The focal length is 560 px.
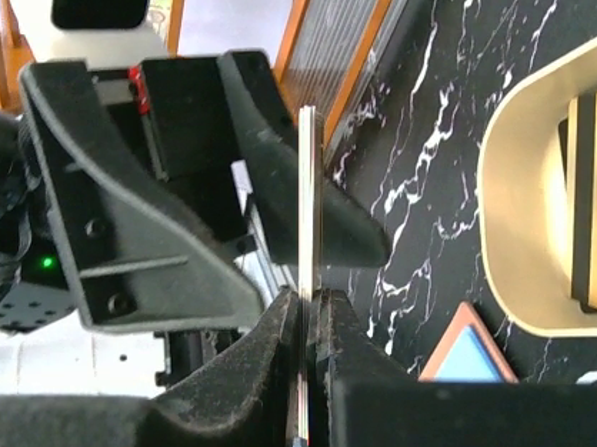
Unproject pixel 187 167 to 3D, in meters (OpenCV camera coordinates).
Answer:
(-0.047, -0.024, 0.245)

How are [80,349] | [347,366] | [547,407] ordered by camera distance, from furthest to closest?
[80,349], [347,366], [547,407]

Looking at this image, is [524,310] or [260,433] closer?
[260,433]

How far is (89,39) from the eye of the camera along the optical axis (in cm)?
23.7

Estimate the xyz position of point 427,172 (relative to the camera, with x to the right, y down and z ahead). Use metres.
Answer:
(0.086, -0.034, 0.370)

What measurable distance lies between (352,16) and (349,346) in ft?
1.45

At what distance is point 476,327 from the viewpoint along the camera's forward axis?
305 mm

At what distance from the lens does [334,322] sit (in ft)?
0.38

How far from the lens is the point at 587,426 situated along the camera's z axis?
0.103 feet

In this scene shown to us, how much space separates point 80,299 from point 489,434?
0.19 m

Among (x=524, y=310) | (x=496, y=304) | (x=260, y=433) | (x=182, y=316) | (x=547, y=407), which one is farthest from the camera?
(x=496, y=304)

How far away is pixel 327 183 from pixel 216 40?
0.54 meters

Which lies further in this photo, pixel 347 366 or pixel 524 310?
pixel 524 310

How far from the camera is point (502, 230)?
0.24 m

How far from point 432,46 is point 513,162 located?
0.15m

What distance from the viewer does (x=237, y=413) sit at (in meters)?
0.07

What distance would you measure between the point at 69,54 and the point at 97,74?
0.52 inches

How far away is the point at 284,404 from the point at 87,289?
12.3 centimetres

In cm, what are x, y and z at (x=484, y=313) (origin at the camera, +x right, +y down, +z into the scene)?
(10.5, 5.1, 30.8)

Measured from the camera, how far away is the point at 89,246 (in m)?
0.20

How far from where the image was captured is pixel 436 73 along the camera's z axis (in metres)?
0.36

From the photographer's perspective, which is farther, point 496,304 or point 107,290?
point 496,304

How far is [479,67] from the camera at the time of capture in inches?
12.59
